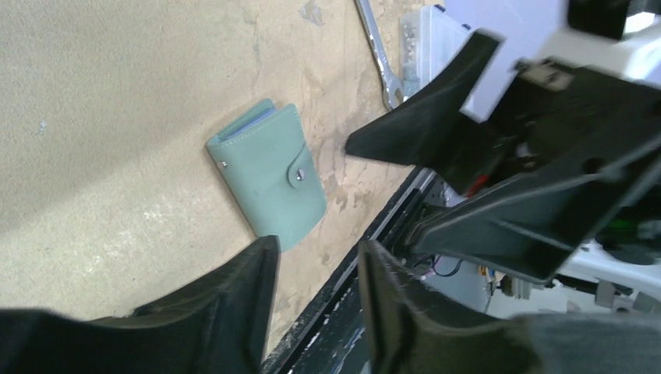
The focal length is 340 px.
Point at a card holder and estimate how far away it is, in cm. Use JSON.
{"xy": [260, 153], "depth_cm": 24.5}
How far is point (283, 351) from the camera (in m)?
0.315
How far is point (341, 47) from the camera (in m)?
0.351
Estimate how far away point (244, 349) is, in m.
0.100
